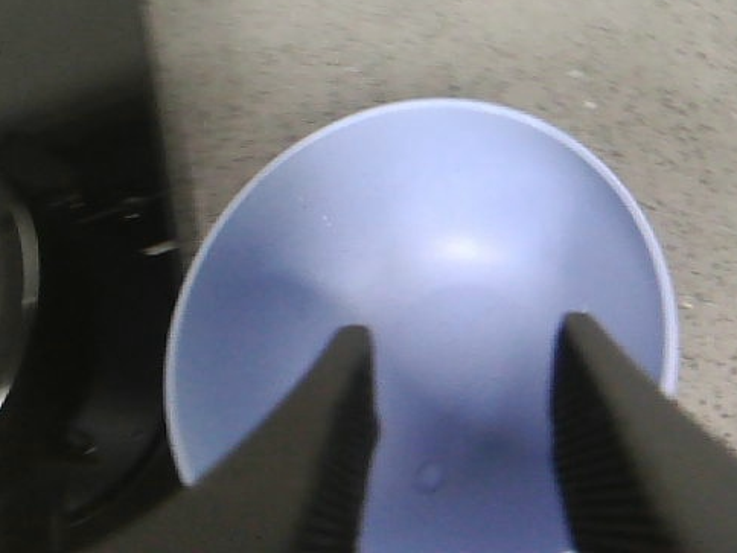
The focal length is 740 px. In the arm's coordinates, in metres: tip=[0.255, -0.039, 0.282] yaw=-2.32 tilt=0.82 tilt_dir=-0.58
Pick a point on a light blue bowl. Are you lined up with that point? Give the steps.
Light blue bowl: pixel (445, 224)
Where the gripper would land if it went straight down: (554, 458)
Gap right in the image ~ -0.034 m
Gap up in the image ~ 0.083 m
Image right, in the arm's axes = (cos(yaw), sin(yaw)) = (cos(-2.32), sin(-2.32)) = (-0.681, -0.732)
Image up, in the arm's axes = (-sin(yaw), cos(yaw)) = (0.732, -0.681)
Move = gap right * image right + gap up * image up = -0.034 * (-0.681, -0.732) + 0.083 * (0.732, -0.681) = (0.084, -0.032) m
Goal = tip + move = (0.255, -0.039) + (0.084, -0.032) = (0.339, -0.071) m
Length of the move = sqrt(0.084**2 + (-0.032)**2) = 0.090 m
Lined up (within 0.02 m)? 0.090 >= 0.02, so no
